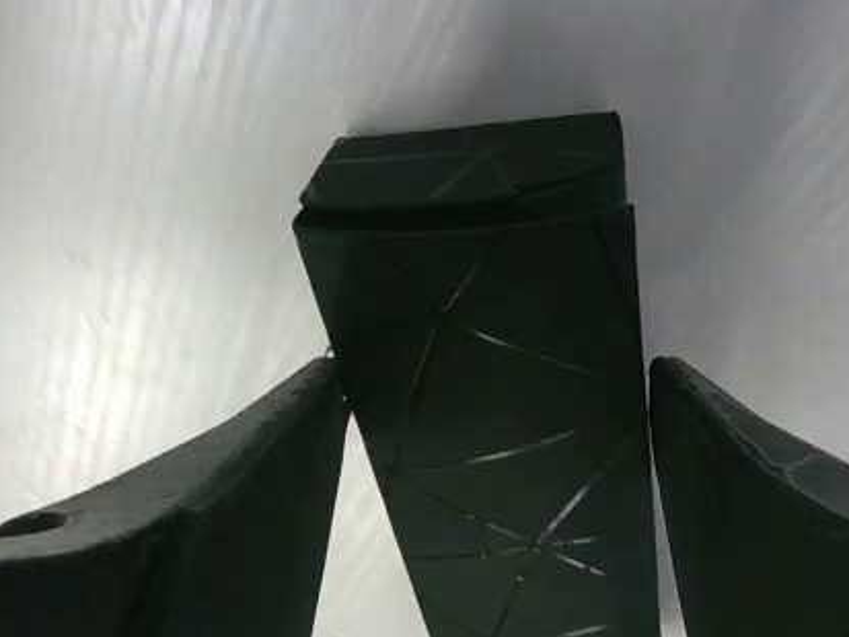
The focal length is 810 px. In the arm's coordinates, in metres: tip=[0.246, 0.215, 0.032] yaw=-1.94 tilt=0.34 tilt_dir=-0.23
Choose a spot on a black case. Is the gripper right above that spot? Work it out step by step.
Black case: pixel (488, 465)
Going straight down, the gripper lands at: (498, 372)
Offset right in the image ~ -0.001 m
Offset up in the image ~ -0.013 m
Image right, in the arm's axes = (cos(yaw), sin(yaw)) = (cos(-1.94), sin(-1.94)) = (-0.361, -0.933)
Image up, in the arm's axes = (-sin(yaw), cos(yaw)) = (0.933, -0.361)
Move = offset right * image right + offset up * image up = -0.001 * (-0.361, -0.933) + (-0.013) * (0.933, -0.361) = (-0.012, 0.006) m
New position = tip + move = (0.246, 0.215) + (-0.012, 0.006) = (0.234, 0.221) m
Length of the move = sqrt((-0.012)**2 + 0.006**2) = 0.013 m
Lined up (within 0.02 m)? 0.013 < 0.02, so yes
